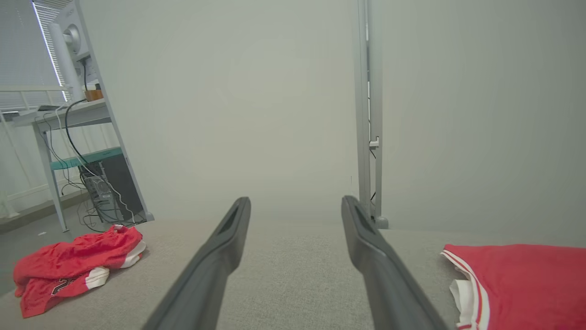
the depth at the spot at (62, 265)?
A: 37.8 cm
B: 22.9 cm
A: 37.8 cm
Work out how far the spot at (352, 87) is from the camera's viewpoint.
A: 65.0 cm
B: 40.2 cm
A: 65.0 cm
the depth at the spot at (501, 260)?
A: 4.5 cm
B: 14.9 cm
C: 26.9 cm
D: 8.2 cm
C: 26.9 cm
